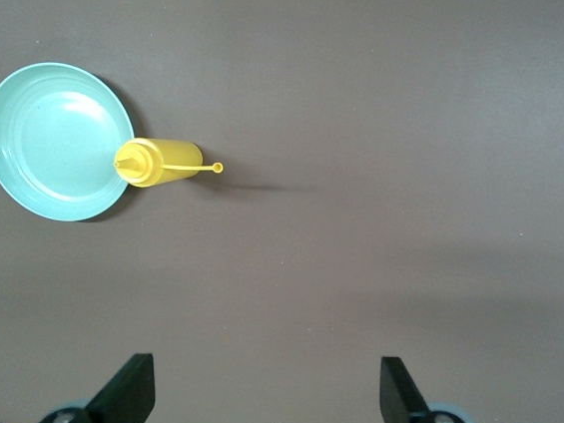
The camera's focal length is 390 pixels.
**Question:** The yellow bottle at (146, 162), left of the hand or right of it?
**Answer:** Left!

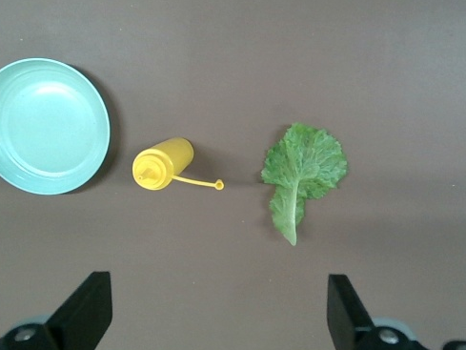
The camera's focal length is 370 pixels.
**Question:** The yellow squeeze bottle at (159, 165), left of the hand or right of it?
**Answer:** Left!

